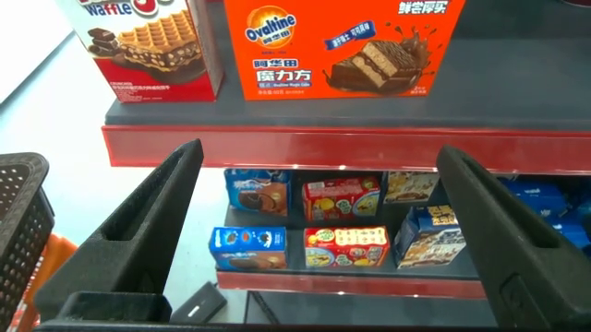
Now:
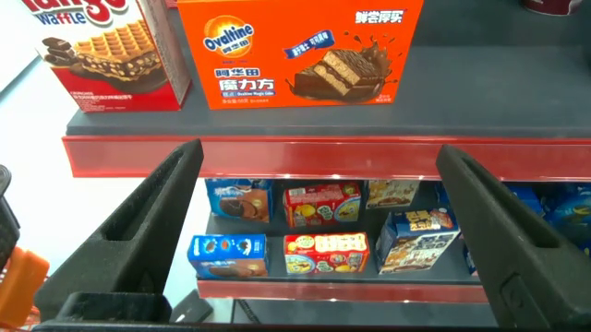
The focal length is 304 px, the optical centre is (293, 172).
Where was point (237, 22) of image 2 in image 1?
[280, 12]
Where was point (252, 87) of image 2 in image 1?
[289, 78]
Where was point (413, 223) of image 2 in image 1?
[435, 218]
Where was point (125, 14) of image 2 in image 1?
[170, 4]
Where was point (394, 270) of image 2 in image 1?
[413, 265]
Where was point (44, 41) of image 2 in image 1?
[90, 32]
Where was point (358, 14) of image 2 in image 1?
[402, 4]
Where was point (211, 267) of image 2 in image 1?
[232, 259]
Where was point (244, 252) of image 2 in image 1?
[265, 244]
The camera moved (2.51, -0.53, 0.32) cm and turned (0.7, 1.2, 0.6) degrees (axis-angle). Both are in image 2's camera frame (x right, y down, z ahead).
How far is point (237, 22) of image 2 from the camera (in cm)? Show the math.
In image 1: (280, 12)
Lens distortion: small
With the camera's turn undone = (280, 12) rotated by (-0.7, -1.2, -0.6) degrees = (272, 17)
Parallax in x = 272 - 237 = 35 px
Pixels from centre = 272 - 293 = -21 px
Depth = (focal length * move right - pixels from centre * move ahead) / parallax = (304 * 2.51 - (-21) * 0.32) / 35 = (763.04 - (-6.72)) / 35 = 769.76 / 35 = 22.0 cm
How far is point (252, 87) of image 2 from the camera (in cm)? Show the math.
In image 1: (289, 78)
Lens distortion: small
With the camera's turn undone = (289, 78) rotated by (-0.7, -1.2, -0.6) degrees = (282, 82)
Parallax in x = 282 - 252 = 30 px
Pixels from centre = 282 - 293 = -11 px
Depth = (focal length * move right - pixels from centre * move ahead) / parallax = (304 * 2.51 - (-11) * 0.32) / 30 = (763.04 - (-3.52)) / 30 = 766.56 / 30 = 25.6 cm
